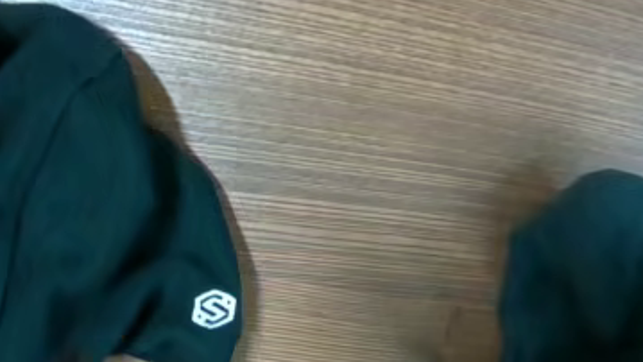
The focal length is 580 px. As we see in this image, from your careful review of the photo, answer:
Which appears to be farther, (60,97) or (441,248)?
(441,248)

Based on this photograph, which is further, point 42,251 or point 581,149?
point 581,149

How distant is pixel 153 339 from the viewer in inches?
10.35

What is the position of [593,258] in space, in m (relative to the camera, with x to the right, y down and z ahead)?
(0.141, 0.040, 0.288)

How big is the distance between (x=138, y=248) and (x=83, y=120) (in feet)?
0.185

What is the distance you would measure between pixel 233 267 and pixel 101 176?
0.225 ft

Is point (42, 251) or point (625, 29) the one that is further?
point (625, 29)

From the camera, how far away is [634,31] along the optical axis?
0.302 m

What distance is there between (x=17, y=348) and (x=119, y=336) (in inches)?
1.44

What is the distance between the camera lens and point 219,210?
27.0 cm

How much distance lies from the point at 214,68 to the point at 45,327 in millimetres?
130

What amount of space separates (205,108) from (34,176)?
0.257 feet

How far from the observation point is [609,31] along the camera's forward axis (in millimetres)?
300

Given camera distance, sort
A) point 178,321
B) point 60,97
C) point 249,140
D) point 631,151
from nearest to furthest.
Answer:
point 60,97, point 178,321, point 249,140, point 631,151

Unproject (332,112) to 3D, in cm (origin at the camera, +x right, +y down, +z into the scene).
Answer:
(0.6, -3.4, 28.6)

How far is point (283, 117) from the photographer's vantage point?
0.283 m

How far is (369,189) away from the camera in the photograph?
0.289 m

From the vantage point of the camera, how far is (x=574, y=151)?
300 mm

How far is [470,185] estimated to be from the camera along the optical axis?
0.294 metres

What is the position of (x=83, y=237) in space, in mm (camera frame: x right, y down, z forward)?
(-93, 22, 240)

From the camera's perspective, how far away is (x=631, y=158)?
30.4cm

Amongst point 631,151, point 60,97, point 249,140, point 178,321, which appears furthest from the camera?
point 631,151

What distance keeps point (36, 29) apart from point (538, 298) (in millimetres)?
266
